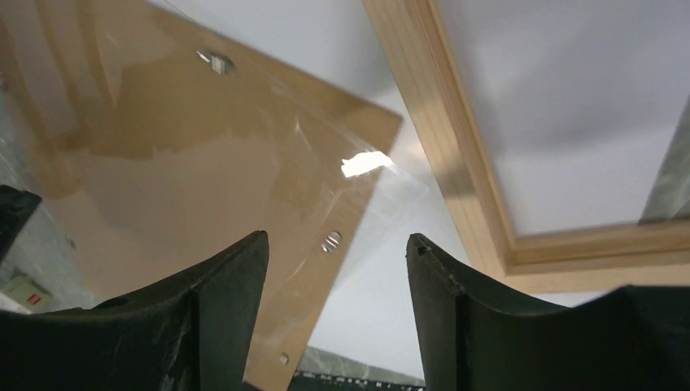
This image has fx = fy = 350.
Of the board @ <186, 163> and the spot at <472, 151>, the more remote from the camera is the board @ <186, 163>.
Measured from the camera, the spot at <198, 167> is 9.6 inches away.
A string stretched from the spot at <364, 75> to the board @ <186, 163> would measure 5.9 inches.
